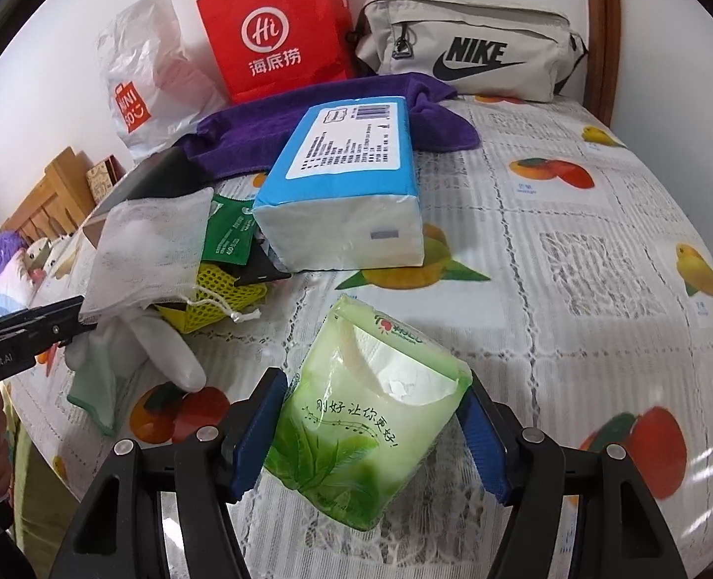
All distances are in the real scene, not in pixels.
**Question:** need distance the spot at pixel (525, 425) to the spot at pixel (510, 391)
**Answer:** 18 mm

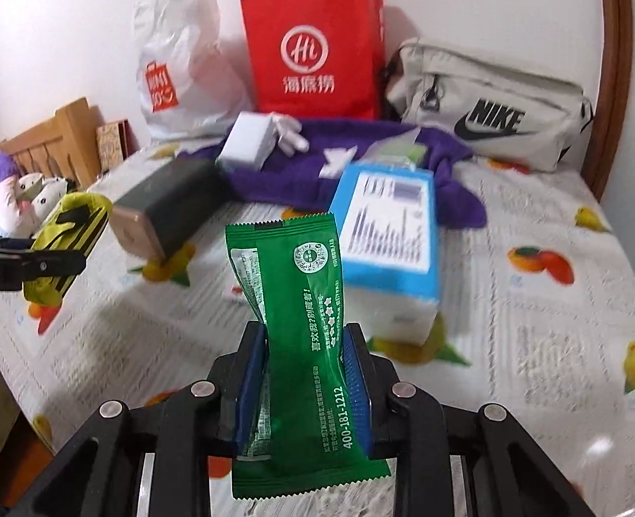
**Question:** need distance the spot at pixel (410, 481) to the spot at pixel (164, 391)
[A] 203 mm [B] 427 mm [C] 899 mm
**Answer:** A

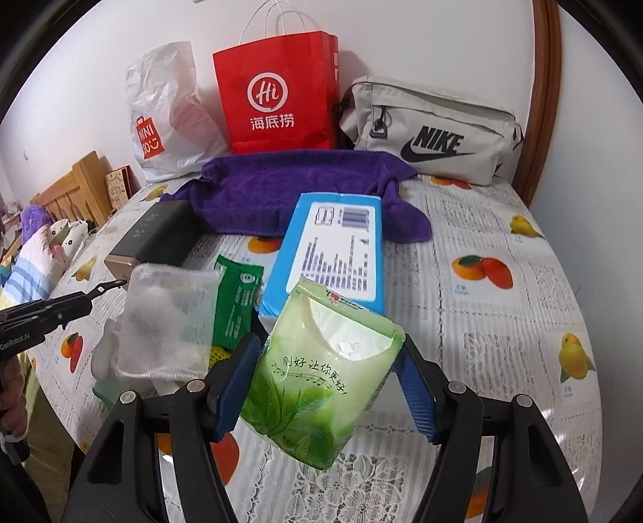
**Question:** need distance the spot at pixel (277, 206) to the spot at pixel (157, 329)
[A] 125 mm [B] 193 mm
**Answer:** B

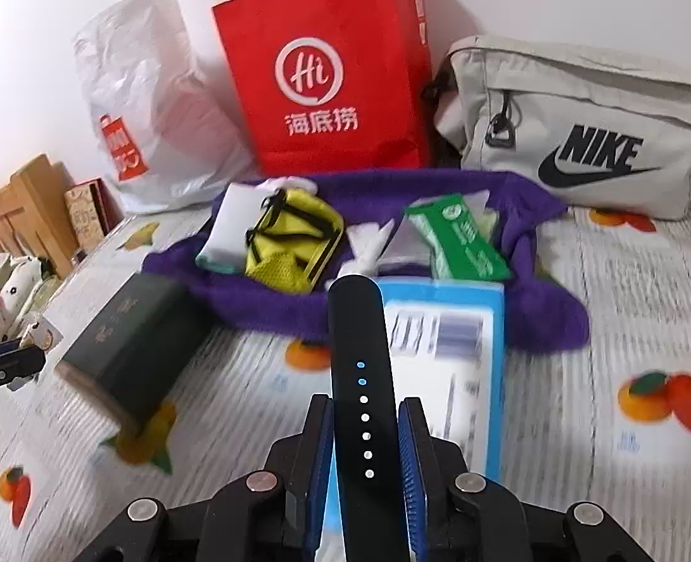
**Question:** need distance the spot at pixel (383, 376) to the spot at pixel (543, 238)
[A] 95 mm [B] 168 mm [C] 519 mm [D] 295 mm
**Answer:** D

